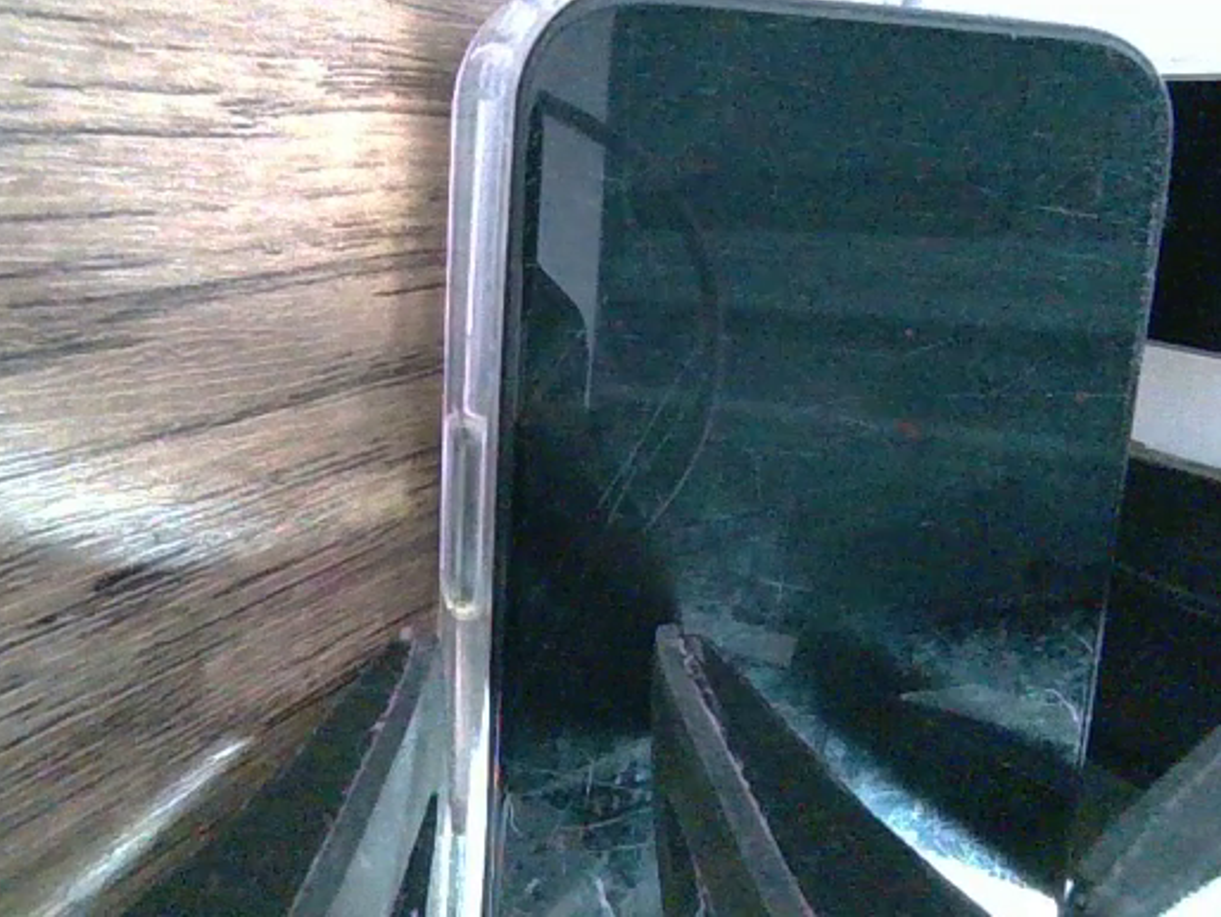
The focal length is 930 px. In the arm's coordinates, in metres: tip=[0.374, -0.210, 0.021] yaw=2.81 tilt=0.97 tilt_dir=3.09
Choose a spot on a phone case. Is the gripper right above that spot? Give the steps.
Phone case: pixel (497, 51)
Spot straight below the gripper: (547, 694)
Error right in the image ≈ 0.002 m
Error up in the image ≈ 0.063 m
Image right, in the arm's axes = (cos(yaw), sin(yaw)) = (cos(2.81), sin(2.81)) = (-0.946, 0.326)
Image up, in the arm's axes = (-sin(yaw), cos(yaw)) = (-0.326, -0.946)
Move = error right × image right + error up × image up = 0.002 × (-0.946, 0.326) + 0.063 × (-0.326, -0.946) = (-0.022, -0.059) m
Goal = tip + move = (0.374, -0.210) + (-0.022, -0.059) = (0.352, -0.269) m
Length of the move = √((-0.022)² + (-0.059)²) = 0.063 m
Lined up (within 0.02 m)? 0.063 ≥ 0.02, so no
